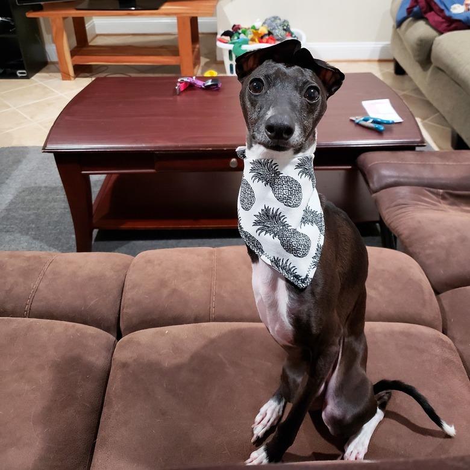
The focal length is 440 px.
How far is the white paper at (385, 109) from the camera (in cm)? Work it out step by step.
Opposite edges: (361, 101), (402, 121)
Physical span ~ 20.9 cm
Apparent span = sqrt((402 - 361)**2 + (121 - 101)**2) = 46 px
Depth = focal length * physical span / apparent span = 440 * 20.9 / 46 = 199.9 cm
